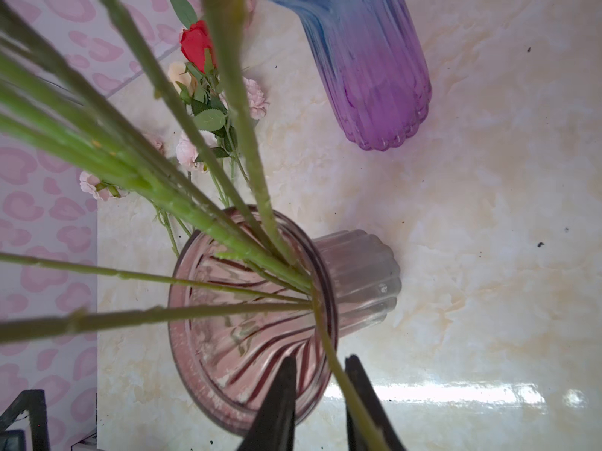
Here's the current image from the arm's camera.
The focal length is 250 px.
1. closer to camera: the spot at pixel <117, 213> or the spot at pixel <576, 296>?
the spot at pixel <576, 296>
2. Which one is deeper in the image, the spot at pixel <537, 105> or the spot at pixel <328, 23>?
the spot at pixel <537, 105>
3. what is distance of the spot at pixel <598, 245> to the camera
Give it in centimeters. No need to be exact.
20 centimeters
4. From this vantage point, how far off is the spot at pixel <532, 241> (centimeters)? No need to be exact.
23 centimeters
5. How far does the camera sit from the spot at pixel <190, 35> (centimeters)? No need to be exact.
34 centimeters
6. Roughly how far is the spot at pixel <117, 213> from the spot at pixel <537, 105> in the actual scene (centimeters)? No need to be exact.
71 centimeters
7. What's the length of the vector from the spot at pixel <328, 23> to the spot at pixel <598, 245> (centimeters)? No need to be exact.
28 centimeters
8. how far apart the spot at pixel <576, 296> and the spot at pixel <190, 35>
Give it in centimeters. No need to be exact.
51 centimeters
